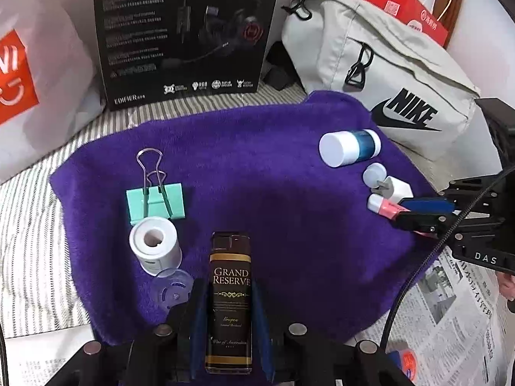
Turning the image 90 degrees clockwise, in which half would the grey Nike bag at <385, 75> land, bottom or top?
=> Bottom.
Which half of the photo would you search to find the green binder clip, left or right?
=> Left.
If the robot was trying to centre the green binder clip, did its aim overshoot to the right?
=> Yes.
